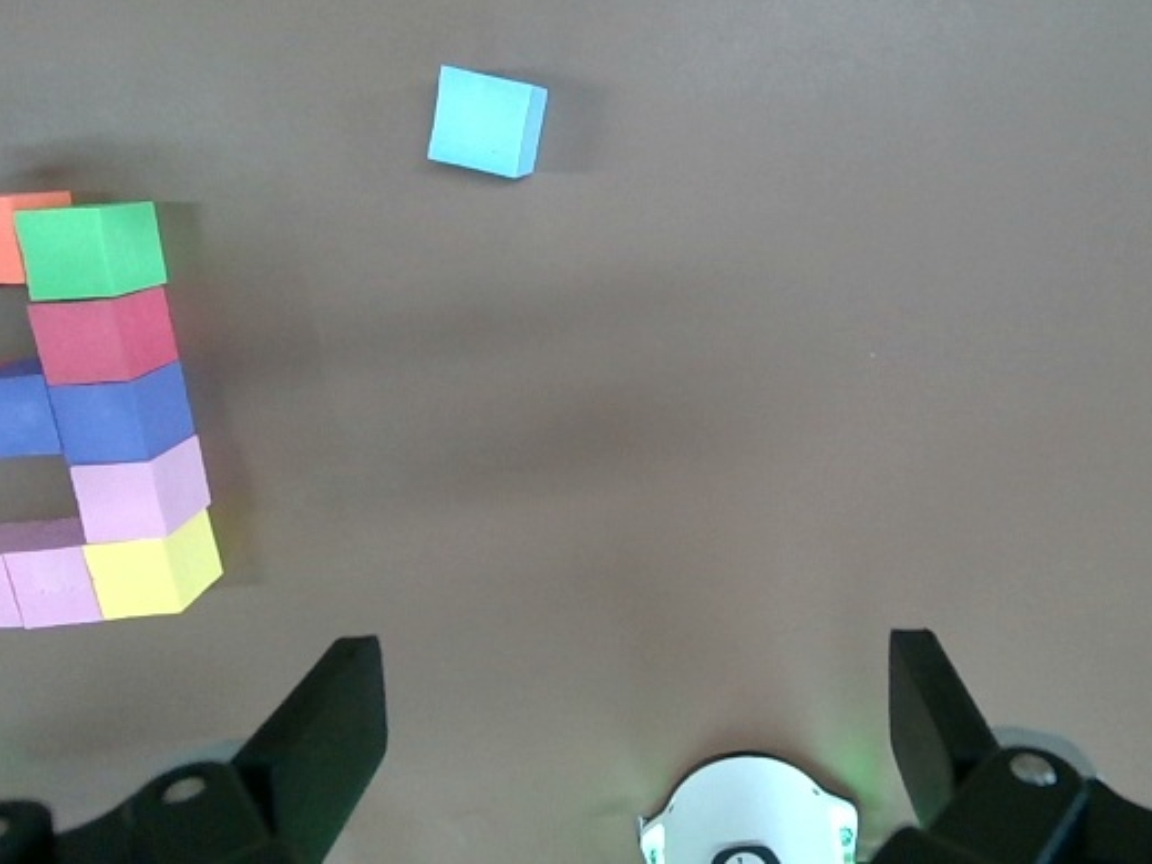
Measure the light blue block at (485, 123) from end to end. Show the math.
True size ≈ 6.9 cm
Edges: (436, 112), (539, 135)
Size in the image = sqrt((539 - 436)^2 + (135 - 112)^2) = 106 px
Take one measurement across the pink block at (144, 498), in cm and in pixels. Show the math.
True size ≈ 5.7 cm
Edges: (136, 464), (154, 537)
Size in the image = sqrt((154 - 136)^2 + (537 - 464)^2) = 75 px
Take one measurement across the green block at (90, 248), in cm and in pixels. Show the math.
True size ≈ 6.2 cm
Edges: (87, 208), (95, 298)
Size in the image = sqrt((95 - 87)^2 + (298 - 208)^2) = 90 px
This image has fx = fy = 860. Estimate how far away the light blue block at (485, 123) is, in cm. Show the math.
Distance from the camera = focal length * true size / size in the image = 860 * 6.9 / 106 = 56.0 cm
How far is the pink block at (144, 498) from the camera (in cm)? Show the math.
Distance from the camera = focal length * true size / size in the image = 860 * 5.7 / 75 = 65.4 cm
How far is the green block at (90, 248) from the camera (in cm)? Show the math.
Distance from the camera = focal length * true size / size in the image = 860 * 6.2 / 90 = 59.2 cm
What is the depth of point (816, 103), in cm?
60.9
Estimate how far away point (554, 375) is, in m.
0.657
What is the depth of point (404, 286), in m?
0.641
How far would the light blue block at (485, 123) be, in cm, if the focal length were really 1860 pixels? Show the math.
Distance from the camera = focal length * true size / size in the image = 1860 * 6.9 / 106 = 121.1 cm
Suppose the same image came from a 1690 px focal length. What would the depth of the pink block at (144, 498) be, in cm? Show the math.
Distance from the camera = focal length * true size / size in the image = 1690 * 5.7 / 75 = 128.4 cm
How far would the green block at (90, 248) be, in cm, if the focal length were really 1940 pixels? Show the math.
Distance from the camera = focal length * true size / size in the image = 1940 * 6.2 / 90 = 133.6 cm
